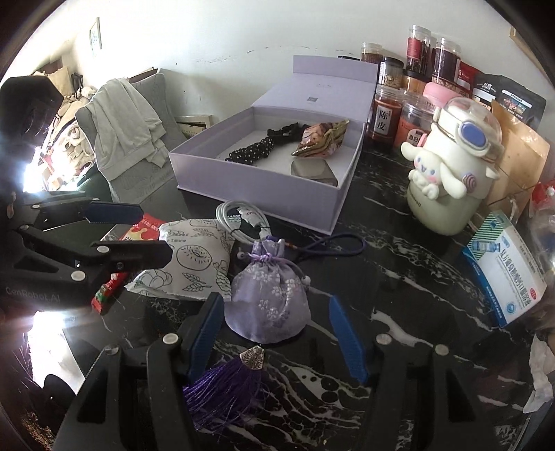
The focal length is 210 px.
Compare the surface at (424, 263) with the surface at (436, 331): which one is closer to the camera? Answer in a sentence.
Checking the surface at (424, 263) against the surface at (436, 331), the one with less depth is the surface at (436, 331).

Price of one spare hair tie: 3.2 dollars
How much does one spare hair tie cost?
3.2 dollars

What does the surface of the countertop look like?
It is dark and shiny with pale, marble-like veins running through it.

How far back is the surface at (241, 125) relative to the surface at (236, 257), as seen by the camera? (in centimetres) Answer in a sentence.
Measured from the camera, the surface at (241, 125) sits behind the surface at (236, 257) by 15.2 cm.

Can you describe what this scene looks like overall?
A dark, glossy countertop holds a mix of small household items, including an open box, packets, a cable and a small pouch. Jars and a ceramic canister stand towards the back and right, and a chair with a cloth over it is at the back left. Dark gripper parts show at the left and bottom edges.

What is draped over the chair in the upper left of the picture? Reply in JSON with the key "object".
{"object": "grey cloth"}

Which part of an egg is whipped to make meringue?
The egg white

